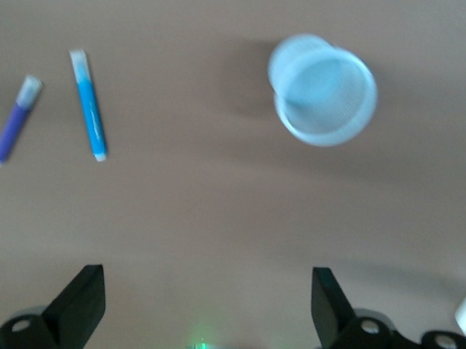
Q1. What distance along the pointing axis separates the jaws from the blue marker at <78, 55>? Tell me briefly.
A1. Still 24.3 cm.

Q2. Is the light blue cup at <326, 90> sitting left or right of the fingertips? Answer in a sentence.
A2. It's right for the light blue cup at <326, 90>.

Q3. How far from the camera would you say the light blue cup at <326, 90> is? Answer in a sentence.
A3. That's 41.1 cm.

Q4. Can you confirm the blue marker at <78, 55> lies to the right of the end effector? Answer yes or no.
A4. No.

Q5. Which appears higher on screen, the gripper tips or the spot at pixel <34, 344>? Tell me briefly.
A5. In the image, the gripper tips appear higher than the spot at pixel <34, 344>.

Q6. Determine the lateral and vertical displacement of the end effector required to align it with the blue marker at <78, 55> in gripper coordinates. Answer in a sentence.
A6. Shift 16.0 cm left and 13.5 cm up.

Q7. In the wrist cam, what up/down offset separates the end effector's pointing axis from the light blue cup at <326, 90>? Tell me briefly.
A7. Should be 9.6 cm up.

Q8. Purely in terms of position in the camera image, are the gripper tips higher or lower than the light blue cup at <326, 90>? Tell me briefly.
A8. The gripper tips are lower in the camera image.

